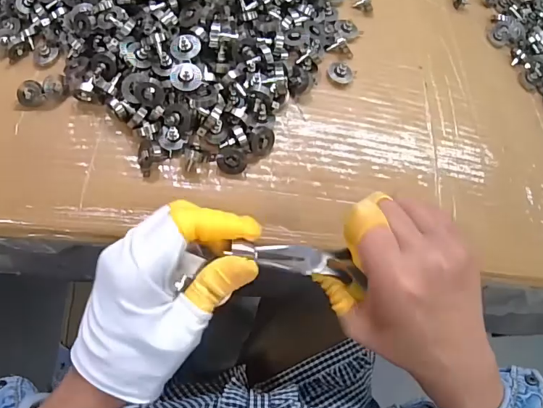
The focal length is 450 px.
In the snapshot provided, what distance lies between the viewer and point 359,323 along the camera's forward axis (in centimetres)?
25.2

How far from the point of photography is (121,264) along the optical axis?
224 millimetres

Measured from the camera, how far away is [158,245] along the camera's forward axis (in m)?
0.226

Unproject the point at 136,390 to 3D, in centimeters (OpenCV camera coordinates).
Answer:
(-7.6, 10.6, 23.1)

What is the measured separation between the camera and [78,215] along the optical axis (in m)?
0.298

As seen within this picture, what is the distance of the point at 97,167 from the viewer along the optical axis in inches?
12.13

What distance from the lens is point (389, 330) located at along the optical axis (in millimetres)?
240

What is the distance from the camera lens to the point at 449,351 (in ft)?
0.776

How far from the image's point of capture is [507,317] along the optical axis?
39.9cm

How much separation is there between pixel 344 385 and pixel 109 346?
337mm

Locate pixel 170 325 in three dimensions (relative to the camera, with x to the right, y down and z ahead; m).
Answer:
(-0.054, 0.065, 0.231)

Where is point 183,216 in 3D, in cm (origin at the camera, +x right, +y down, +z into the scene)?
(-4.7, 0.7, 23.8)

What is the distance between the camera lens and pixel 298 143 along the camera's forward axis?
340 mm
